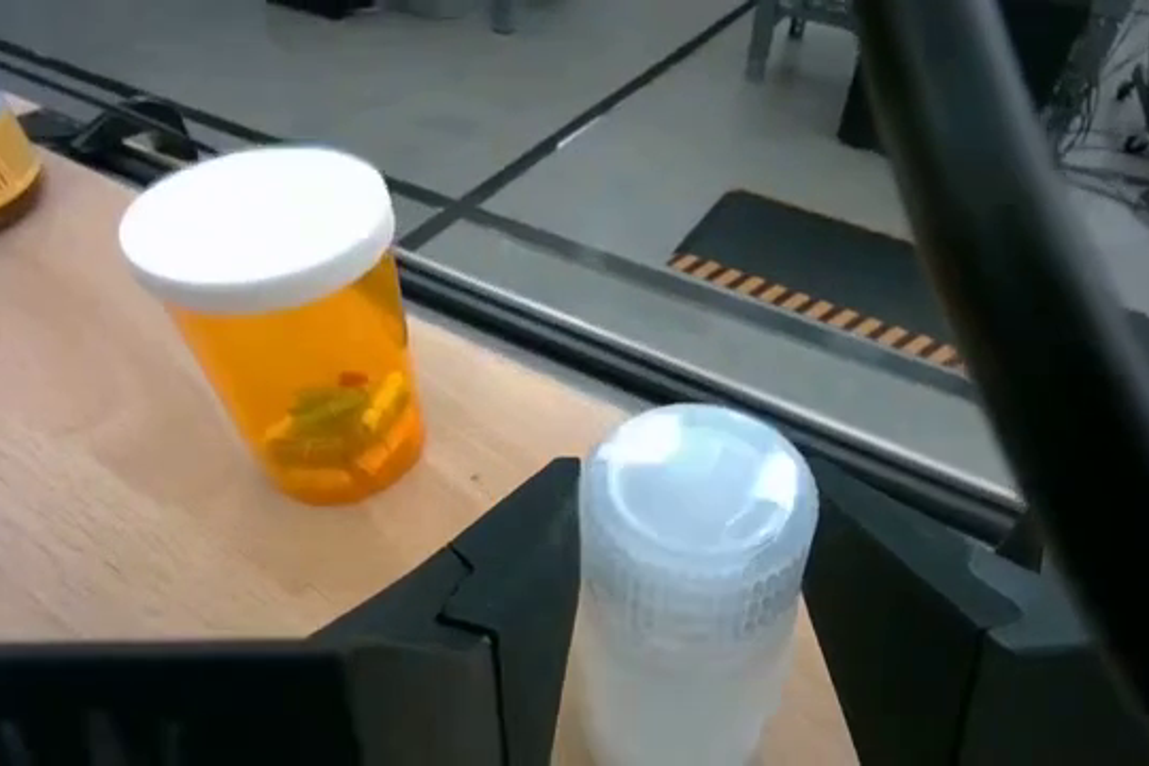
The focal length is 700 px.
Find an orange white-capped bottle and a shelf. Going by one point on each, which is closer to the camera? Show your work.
Orange white-capped bottle: at (290, 320), depth ~ 12.1 cm
Shelf: at (88, 479), depth ~ 16.3 cm
Compare the depths: 12.1 < 16.3
Closer: orange white-capped bottle
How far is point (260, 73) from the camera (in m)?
2.996
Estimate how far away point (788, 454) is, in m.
0.102
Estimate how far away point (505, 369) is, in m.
0.196
